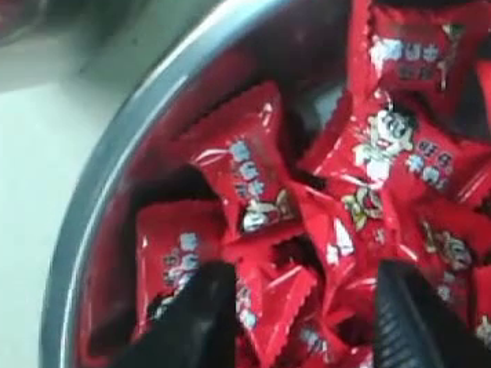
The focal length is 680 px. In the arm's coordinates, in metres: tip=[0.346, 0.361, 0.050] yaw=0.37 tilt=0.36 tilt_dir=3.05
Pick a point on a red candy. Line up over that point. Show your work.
Red candy: pixel (402, 47)
Where the gripper would land: (360, 233)
Error right in the picture ≈ 0.008 m
Error up in the picture ≈ 0.043 m
Picture right, in the arm's axes = (cos(yaw), sin(yaw)) = (cos(0.37), sin(0.37)) = (0.932, 0.362)
Picture up, in the arm's axes = (-sin(yaw), cos(yaw)) = (-0.362, 0.932)
Move = error right * picture right + error up * picture up = 0.008 * (0.932, 0.362) + 0.043 * (-0.362, 0.932) = (-0.008, 0.043) m
Target = tip + move = (0.346, 0.361) + (-0.008, 0.043) = (0.338, 0.404) m
Distance to move = sqrt((-0.008)^2 + 0.043^2) = 0.044 m
Lined up before moving (within 0.02 m)? 0.044 >= 0.02, so no
